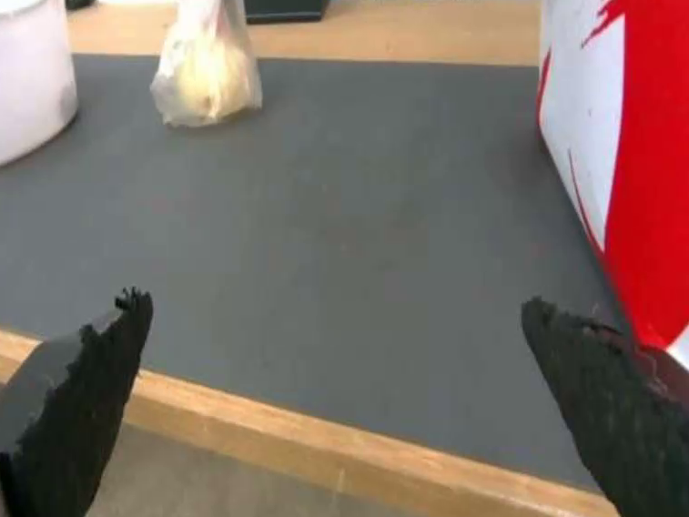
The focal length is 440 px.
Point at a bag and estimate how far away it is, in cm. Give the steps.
Location: (207, 79)
Opposite edges: (159, 61), (249, 43)
Size in pixels = √((249 − 159)² + (61 − 43)²) = 92 px
Actual size ≈ 8.5 cm
Distance from the camera = focal length × actual size ÷ size in pixels = 440 × 8.5 ÷ 92 = 40.7 cm
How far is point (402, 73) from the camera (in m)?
0.465
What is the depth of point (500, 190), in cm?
32.5
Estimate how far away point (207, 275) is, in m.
0.284
